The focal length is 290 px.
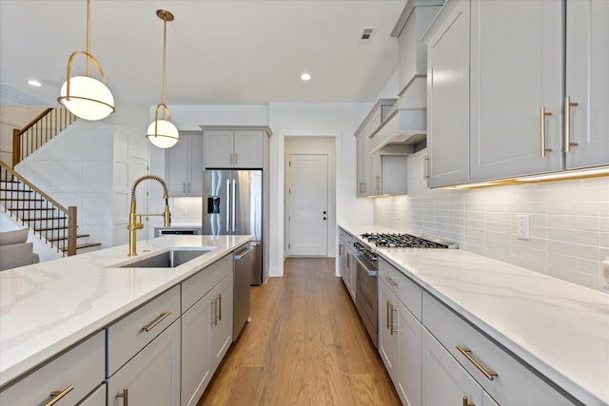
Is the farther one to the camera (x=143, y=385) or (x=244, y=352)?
(x=244, y=352)

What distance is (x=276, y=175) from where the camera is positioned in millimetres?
4848

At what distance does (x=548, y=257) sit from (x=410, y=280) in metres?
0.61

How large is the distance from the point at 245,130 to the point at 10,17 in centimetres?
264

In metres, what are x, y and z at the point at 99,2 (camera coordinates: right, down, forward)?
(-1.75, -1.71, 2.47)

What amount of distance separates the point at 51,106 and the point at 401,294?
21.1ft

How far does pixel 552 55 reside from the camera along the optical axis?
3.05 ft

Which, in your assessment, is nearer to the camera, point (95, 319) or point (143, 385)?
point (95, 319)

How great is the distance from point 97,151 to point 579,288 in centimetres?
642

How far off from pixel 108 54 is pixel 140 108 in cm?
195

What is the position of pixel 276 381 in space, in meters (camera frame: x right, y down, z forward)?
(-0.20, 1.25, 2.02)

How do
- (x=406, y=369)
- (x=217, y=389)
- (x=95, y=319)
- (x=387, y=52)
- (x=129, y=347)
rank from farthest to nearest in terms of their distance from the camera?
(x=387, y=52)
(x=217, y=389)
(x=406, y=369)
(x=129, y=347)
(x=95, y=319)

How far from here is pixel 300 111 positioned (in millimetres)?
4910

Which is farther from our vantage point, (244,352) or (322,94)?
(322,94)

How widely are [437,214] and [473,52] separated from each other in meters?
1.42

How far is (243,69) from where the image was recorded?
12.2ft

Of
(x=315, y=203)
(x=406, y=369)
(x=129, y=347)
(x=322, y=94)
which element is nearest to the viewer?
(x=129, y=347)

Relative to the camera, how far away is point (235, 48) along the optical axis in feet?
10.5

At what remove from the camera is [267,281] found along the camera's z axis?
453 cm

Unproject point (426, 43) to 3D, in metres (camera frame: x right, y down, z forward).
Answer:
(0.83, -1.08, 1.96)

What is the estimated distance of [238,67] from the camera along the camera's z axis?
3658 millimetres

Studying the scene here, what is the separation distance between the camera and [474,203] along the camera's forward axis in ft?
6.35

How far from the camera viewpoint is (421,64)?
216cm
